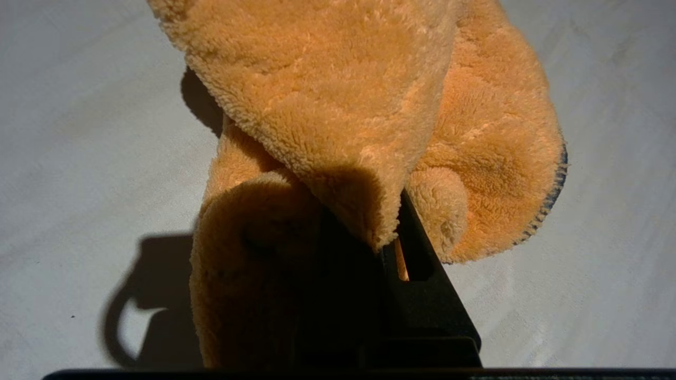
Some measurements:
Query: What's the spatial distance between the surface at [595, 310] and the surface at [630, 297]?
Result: Close to 2.8 cm.
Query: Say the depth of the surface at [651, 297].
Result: Around 21.0 cm.
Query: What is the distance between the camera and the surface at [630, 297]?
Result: Estimated at 20.7 cm.
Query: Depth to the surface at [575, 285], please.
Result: 20.0 cm, roughly.
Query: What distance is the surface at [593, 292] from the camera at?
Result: The camera is 20.2 cm from the surface at [593, 292].
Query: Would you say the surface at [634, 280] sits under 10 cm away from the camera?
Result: no
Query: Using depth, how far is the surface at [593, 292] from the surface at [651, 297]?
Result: I get 4.3 cm.
